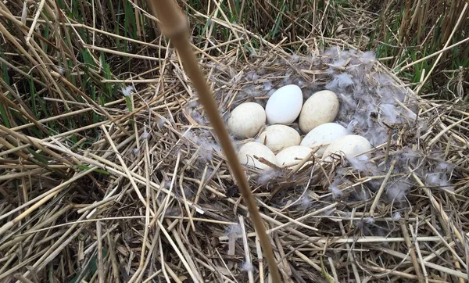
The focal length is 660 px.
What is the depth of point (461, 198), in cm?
99.9
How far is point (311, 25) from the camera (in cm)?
139.7
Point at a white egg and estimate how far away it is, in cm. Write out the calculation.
Location: (347, 146)
Edge pixels: (323, 154), (369, 141)
Size in pixels = √((369 - 323)² + (154 - 141)²) = 48 px
Actual size ≈ 7.8 cm
Distance = focal length × actual size / size in pixels = 660 × 7.8 / 48 = 107.2 cm
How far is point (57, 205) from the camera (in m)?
0.999
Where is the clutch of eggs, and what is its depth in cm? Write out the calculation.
Location: (288, 137)
Edge pixels: (229, 128), (371, 145)
Size in pixels = √((371 - 229)² + (145 - 128)²) = 143 px
Actual size ≈ 25.7 cm
Distance = focal length × actual size / size in pixels = 660 × 25.7 / 143 = 118.6 cm
